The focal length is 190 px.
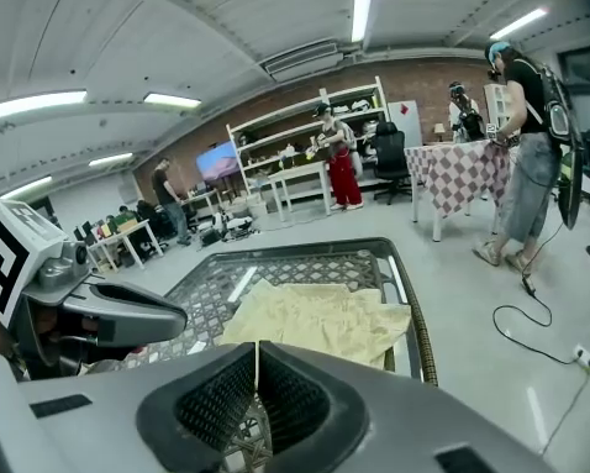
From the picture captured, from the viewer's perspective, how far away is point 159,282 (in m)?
1.998

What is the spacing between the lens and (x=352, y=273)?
422 mm

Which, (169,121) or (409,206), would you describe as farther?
(169,121)

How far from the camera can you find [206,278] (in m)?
0.530

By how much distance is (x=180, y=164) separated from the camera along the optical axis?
4.484m

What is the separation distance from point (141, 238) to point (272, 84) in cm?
422.4

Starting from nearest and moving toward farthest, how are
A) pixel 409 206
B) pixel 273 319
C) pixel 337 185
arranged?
pixel 273 319
pixel 409 206
pixel 337 185

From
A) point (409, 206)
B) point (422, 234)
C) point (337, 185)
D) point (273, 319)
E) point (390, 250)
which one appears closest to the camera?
point (273, 319)

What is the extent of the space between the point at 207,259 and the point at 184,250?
9.290 ft

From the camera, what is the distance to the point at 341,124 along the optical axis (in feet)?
7.823

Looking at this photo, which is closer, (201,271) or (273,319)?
(273,319)

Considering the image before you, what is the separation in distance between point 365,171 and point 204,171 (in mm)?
3621

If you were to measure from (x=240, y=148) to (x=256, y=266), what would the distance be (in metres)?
3.699

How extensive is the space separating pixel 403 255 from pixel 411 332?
147.3 cm

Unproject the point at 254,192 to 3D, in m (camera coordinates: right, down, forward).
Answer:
(-0.915, -1.053, 4.267)

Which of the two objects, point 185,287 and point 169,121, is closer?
point 185,287

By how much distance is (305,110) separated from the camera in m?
3.418

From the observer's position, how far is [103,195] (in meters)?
3.713

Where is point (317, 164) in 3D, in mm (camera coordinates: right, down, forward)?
(345, -1029, 2668)

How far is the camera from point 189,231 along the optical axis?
405.8 cm

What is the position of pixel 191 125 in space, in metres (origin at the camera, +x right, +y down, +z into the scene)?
(-2.470, -2.895, 3.929)

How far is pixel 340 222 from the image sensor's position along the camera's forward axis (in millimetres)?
2447

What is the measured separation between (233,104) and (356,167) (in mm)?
3114
